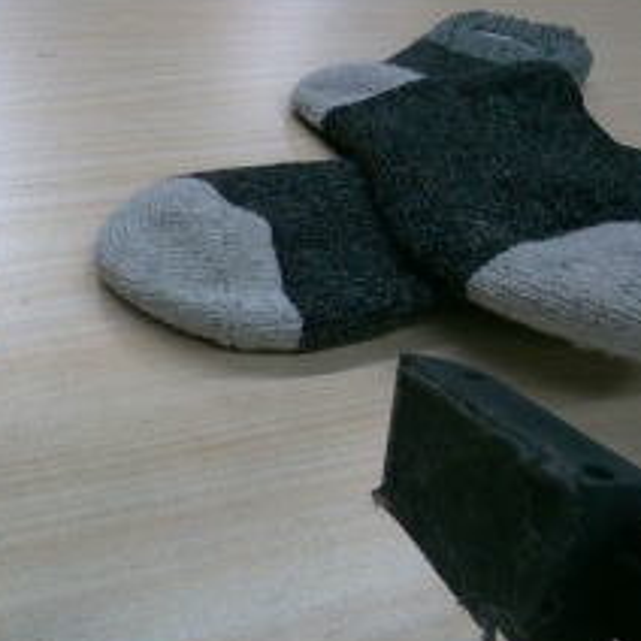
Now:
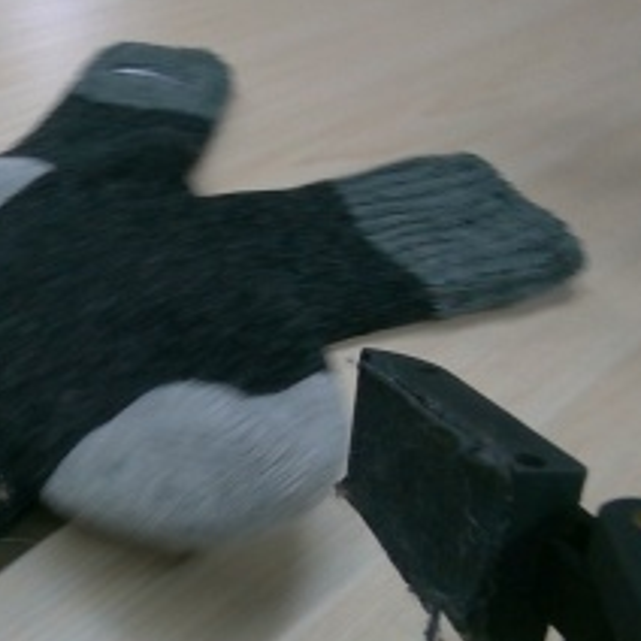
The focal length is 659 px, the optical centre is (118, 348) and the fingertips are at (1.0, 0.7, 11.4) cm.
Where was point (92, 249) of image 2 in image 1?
[483, 137]
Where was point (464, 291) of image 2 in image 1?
out of view
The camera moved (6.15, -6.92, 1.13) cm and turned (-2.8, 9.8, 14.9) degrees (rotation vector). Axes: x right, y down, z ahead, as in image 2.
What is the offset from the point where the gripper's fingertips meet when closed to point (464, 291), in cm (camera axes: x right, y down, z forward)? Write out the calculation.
In image 1: out of view, so can't triangulate
Depth by eye ~ 24.4 cm
Right of the camera = (x - centre x) * depth / focal length = (464 - 118) * 24.4 / 659 = 12.8 cm
Down from the camera = (y - centre y) * depth / focal length = (291 - 348) * 24.4 / 659 = -2.1 cm
From the fingertips = (right, down, depth) - fingertips = (12.8, -2.1, 24.4) - (1.0, 0.7, 11.4) = (11.8, -2.8, 13.0) cm
Between the fingers? no
